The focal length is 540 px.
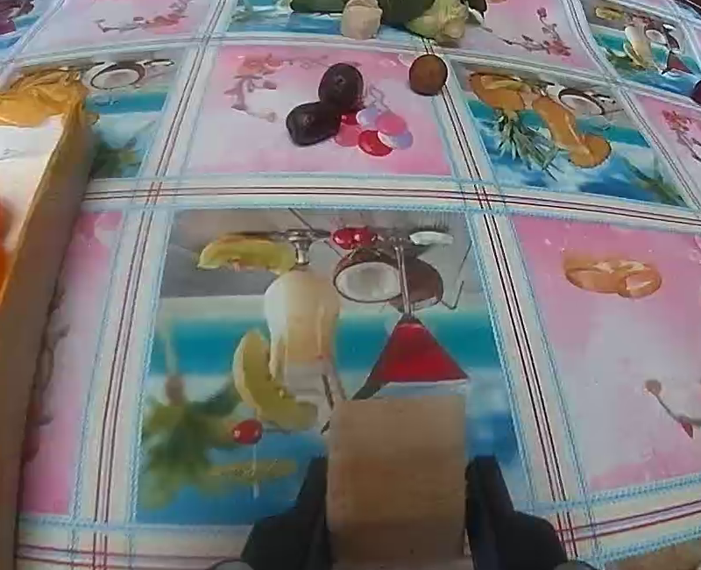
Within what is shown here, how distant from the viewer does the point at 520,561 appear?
7.6 cm

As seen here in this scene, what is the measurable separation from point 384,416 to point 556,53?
1.172ft

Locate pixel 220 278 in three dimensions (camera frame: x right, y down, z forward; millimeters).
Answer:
(-48, -3, 195)

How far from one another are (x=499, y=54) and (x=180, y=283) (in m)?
0.270

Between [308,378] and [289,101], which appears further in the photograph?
[289,101]

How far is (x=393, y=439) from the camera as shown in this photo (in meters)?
0.099

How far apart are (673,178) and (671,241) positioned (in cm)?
6.4

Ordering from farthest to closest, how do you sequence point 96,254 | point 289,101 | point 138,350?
1. point 289,101
2. point 96,254
3. point 138,350

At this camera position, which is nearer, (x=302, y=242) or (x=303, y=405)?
(x=303, y=405)

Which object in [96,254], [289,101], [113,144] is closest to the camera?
[96,254]

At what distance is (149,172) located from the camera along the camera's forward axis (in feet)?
0.750

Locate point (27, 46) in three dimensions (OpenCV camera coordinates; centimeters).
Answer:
(-23.3, -17.4, 30.8)

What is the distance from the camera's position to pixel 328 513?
93 mm

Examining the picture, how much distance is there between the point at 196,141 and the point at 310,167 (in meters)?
0.058

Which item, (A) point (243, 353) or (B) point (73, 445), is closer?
(B) point (73, 445)

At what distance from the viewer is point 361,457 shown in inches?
3.79

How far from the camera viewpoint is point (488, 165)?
0.254 m

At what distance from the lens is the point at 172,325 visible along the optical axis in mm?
182

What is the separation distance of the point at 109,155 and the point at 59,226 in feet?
0.218

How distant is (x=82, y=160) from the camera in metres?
0.206

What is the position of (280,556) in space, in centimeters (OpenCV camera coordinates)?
(-1.2, 4.4, 8.1)

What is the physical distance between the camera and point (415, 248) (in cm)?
21.4

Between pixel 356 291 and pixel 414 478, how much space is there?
0.108m
